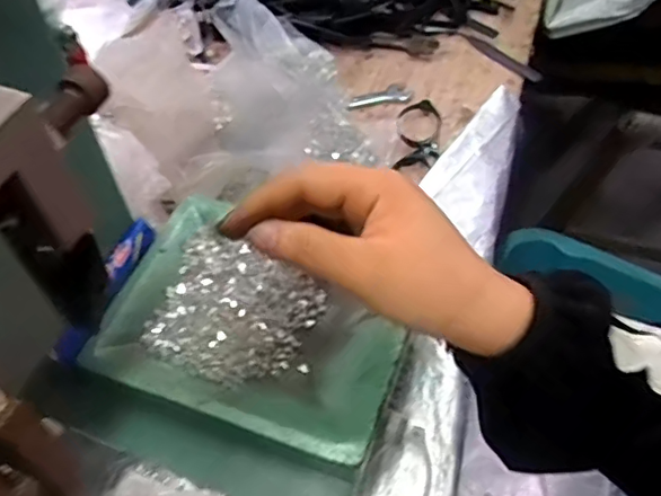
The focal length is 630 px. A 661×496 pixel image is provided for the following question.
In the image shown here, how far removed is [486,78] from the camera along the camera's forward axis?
2.499ft

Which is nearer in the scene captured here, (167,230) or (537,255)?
(167,230)

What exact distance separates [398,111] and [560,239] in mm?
789

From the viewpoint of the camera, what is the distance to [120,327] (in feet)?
1.382

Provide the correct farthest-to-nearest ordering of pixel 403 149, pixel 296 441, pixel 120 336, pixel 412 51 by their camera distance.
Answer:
pixel 412 51 > pixel 403 149 > pixel 120 336 > pixel 296 441

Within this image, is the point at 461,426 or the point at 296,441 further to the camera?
the point at 461,426

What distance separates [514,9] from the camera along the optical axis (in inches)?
37.75

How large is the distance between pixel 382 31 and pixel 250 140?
0.882 ft

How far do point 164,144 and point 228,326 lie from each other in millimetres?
182

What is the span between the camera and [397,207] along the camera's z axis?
1.013ft

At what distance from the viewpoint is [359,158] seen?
607 millimetres

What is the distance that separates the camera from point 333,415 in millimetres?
380

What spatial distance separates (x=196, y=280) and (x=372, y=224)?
0.182m

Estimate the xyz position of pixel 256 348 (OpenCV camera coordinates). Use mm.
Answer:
(-49, 67, 415)

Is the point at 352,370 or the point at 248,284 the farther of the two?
the point at 248,284

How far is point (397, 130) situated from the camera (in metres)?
0.643

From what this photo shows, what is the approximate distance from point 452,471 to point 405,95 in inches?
17.27

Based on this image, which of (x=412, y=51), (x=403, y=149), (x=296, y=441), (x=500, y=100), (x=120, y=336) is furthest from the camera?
(x=412, y=51)

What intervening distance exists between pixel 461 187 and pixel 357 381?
25.1 centimetres

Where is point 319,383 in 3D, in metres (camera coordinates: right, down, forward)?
(-0.007, 0.086, 0.399)

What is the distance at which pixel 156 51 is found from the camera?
1.660 feet

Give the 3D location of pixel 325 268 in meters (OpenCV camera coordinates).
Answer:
(-0.002, 0.010, 0.301)

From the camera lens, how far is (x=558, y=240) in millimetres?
1353
